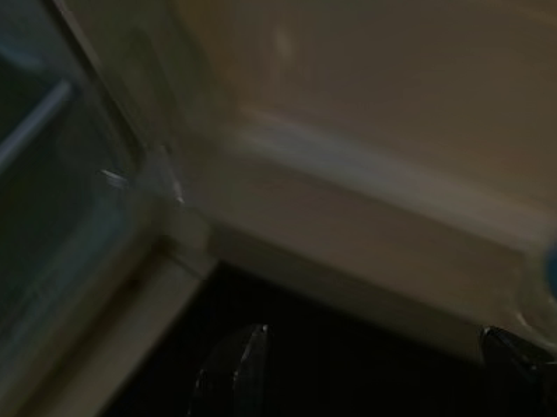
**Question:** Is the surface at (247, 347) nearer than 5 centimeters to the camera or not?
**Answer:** no

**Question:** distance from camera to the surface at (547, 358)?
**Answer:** 8.6 centimeters

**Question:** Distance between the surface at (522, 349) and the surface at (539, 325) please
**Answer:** 21.2 centimeters

